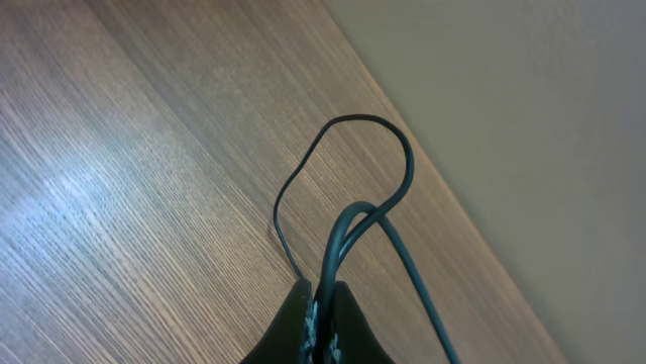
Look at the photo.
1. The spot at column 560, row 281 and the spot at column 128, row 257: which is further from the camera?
The spot at column 560, row 281.
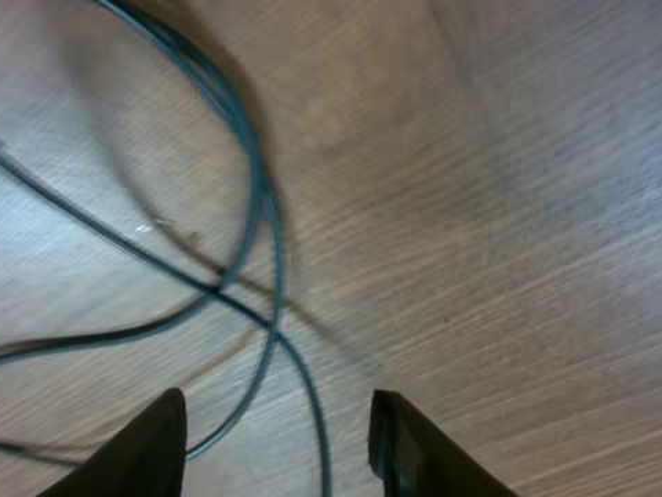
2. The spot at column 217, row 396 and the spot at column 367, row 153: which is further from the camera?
The spot at column 217, row 396.
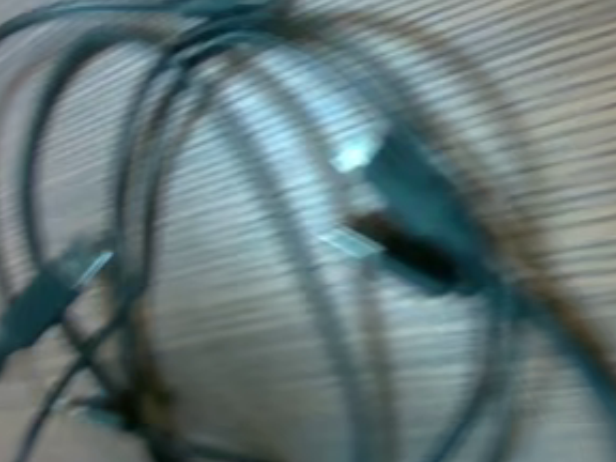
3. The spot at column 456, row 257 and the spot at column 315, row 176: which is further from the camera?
The spot at column 315, row 176.
